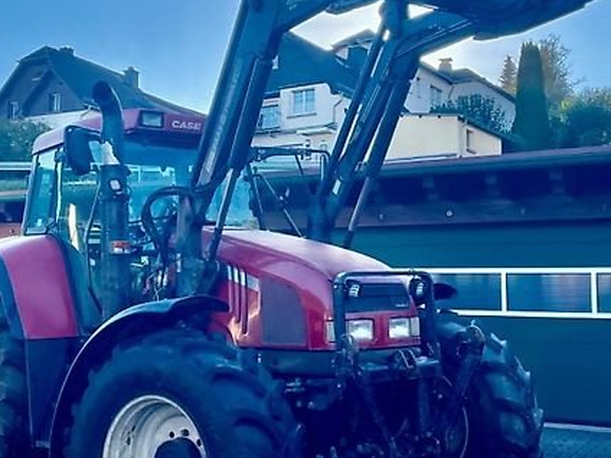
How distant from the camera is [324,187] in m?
5.68

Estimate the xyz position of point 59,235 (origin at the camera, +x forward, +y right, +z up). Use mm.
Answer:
(6108, -1771, -47)

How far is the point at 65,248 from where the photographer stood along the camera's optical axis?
19.7 ft

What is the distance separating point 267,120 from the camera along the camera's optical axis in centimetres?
3126

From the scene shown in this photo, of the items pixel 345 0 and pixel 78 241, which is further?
pixel 78 241

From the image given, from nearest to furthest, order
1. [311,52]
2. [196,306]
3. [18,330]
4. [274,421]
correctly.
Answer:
[274,421] < [196,306] < [18,330] < [311,52]

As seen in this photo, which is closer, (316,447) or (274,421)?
(274,421)

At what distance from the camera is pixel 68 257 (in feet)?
19.5

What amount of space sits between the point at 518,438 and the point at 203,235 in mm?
2194

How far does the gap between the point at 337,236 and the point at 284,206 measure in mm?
4955

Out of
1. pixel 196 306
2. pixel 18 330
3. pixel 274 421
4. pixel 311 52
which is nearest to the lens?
pixel 274 421

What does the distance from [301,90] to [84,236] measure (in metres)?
25.7

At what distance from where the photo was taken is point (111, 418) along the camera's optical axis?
4303mm

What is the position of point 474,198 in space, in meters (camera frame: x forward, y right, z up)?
(10.38, 2.03, 0.37)

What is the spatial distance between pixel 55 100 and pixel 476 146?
28.4 meters

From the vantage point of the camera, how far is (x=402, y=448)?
4716 millimetres

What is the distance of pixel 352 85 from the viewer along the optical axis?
6.06 meters

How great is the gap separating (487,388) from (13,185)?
26.6 meters

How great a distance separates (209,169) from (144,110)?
1.05 metres

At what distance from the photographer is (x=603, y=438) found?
925 centimetres

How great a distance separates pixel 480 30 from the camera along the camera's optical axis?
493 centimetres

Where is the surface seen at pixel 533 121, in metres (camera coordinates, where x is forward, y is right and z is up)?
(33.55, 8.83, 4.16)

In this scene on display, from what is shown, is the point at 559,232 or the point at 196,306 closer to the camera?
the point at 196,306
